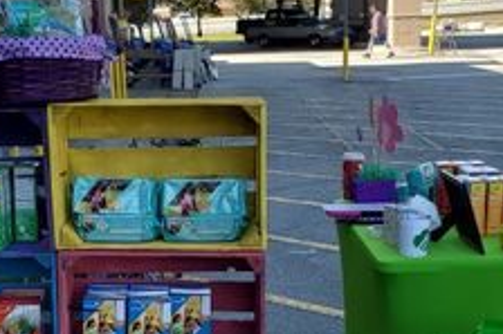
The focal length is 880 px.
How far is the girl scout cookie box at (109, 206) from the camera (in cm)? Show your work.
Opposite edges: (70, 210), (158, 210)
Physical size ≈ 30.5 cm
Size in pixels = 158 − 70 = 88 px
Distance from the camera = focal length × physical size ÷ size in pixels = 880 × 30.5 ÷ 88 = 305.0 cm
